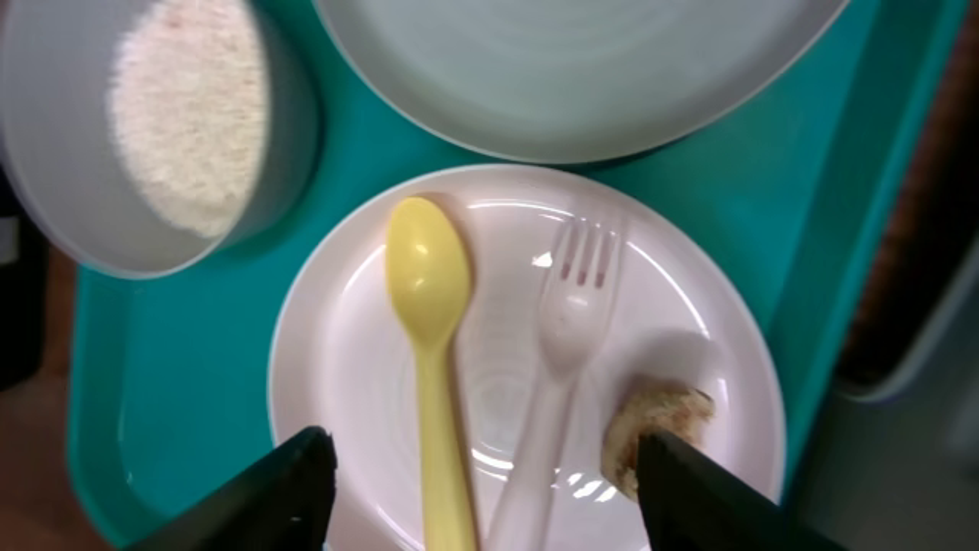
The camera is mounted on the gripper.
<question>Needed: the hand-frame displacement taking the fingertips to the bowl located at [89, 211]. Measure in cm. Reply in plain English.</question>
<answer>Roughly 16.2 cm to the left, 1.1 cm up and 11.9 cm forward.</answer>
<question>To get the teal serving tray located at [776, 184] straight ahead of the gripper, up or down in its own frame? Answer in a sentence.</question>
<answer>In the gripper's frame, pointing straight at the teal serving tray located at [776, 184] requires the gripper to move up.</answer>
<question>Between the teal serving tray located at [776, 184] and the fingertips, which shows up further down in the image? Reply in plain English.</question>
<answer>In the image, the fingertips appear further down.</answer>
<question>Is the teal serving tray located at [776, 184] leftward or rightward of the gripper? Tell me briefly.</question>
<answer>Easy: right.</answer>
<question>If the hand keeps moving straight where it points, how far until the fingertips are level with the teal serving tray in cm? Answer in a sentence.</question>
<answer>I'd say 9.2 cm.</answer>
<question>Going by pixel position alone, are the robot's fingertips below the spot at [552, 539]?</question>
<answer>No.</answer>
